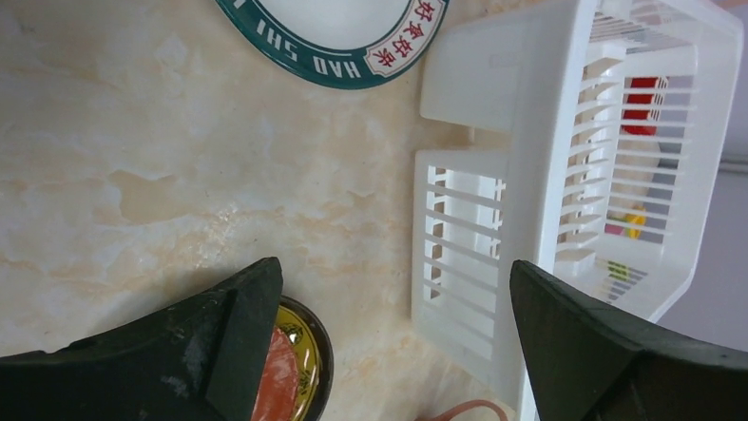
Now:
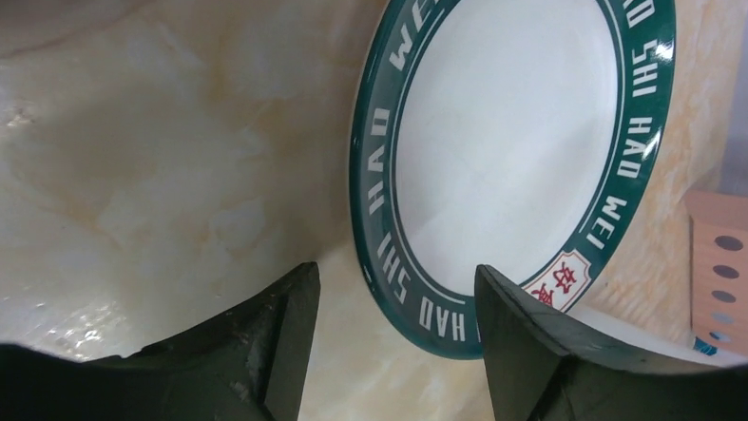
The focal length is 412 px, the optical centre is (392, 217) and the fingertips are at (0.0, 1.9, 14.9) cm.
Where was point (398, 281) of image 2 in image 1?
[286, 48]
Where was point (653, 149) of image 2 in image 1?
out of view
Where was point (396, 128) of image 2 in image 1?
out of view
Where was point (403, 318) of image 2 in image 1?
[303, 70]
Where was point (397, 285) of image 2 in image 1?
[286, 51]
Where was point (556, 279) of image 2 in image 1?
[419, 14]
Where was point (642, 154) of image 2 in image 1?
out of view
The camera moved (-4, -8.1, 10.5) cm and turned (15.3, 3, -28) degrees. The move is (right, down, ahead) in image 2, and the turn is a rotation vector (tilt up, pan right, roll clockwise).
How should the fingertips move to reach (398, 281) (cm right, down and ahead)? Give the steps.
Same point in image 1: (286, 48)
Lens distortion: small
Corrected for the turn = (286, 48) rotated by (-15.3, -3, 28) degrees = (333, 130)
Disparity in y = 130 − 281 = -151 px
Pixels from centre = 130 − 217 = -87 px
Depth = (focal length × move down − pixels from centre × move ahead) / disparity = (412 × (-8.1) − (-87) × 10.5) / (-151) = (-3337.2 − (-913.5)) / (-151) = -2423.7 / (-151) = 16.1 cm
Right of the camera = (x − centre x) × depth / focal length = (398 − 392) × 16.1 / 412 = 0.2 cm
Down from the camera = (y − centre y) × depth / focal length = (281 − 217) × 16.1 / 412 = 2.5 cm
Offset = (right, down, depth) − fingertips = (0.2, 2.5, 16.1) − (0.0, 1.9, 14.9) = (0.2, 0.6, 1.2) cm
If I closed now, would that point be between the fingertips? maybe
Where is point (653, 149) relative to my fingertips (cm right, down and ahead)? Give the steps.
Same point in image 1: out of view, so can't triangulate
Estimated depth ≈ 23.1 cm
Right of the camera ≈ 14.8 cm
Down from the camera ≈ -3.9 cm
Offset = (right, down, depth) − fingertips = (14.8, -3.9, 23.1) − (0.0, 1.9, 14.9) = (14.8, -5.8, 8.2) cm
If I closed now, would that point be between the fingertips? no
